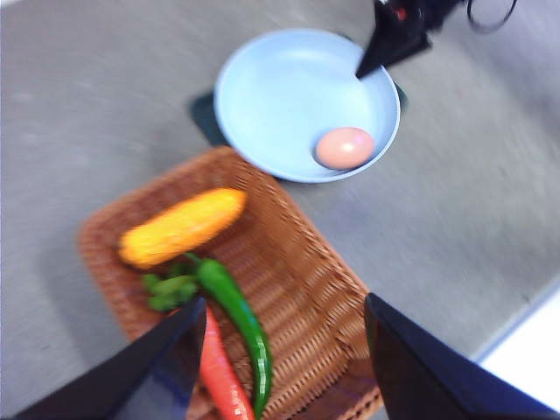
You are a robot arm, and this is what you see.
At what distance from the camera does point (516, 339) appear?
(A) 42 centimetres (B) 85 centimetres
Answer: A
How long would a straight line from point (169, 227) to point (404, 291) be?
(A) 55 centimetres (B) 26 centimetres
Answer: B
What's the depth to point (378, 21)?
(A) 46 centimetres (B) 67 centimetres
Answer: A
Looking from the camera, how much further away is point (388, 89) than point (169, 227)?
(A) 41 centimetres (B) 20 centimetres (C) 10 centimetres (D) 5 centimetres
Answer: C
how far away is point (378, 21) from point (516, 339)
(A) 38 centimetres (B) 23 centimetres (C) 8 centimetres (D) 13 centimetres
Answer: A
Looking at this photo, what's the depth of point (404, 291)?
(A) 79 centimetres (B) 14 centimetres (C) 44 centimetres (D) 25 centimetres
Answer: C
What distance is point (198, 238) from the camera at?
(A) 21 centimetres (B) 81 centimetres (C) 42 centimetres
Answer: C
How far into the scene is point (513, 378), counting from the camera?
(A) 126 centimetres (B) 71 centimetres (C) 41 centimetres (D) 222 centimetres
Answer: C
